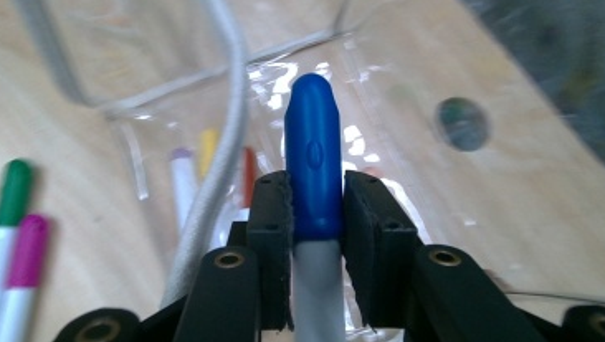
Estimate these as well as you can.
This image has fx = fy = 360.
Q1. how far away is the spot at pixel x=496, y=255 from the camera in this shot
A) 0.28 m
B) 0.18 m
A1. A) 0.28 m

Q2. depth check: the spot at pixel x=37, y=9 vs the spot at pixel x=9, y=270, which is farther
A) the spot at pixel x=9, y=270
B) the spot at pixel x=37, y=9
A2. A) the spot at pixel x=9, y=270

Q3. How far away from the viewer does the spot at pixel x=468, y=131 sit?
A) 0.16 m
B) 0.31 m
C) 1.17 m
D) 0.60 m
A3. B) 0.31 m

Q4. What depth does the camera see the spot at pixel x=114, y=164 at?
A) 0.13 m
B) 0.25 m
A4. B) 0.25 m

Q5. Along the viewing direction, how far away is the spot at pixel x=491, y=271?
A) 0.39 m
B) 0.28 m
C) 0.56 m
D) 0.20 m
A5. B) 0.28 m

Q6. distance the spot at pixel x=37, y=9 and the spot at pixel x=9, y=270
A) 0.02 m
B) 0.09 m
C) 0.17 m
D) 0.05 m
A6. C) 0.17 m

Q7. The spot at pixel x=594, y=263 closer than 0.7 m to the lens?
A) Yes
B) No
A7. A) Yes

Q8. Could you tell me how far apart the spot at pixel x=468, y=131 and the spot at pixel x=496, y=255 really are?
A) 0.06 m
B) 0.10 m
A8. B) 0.10 m

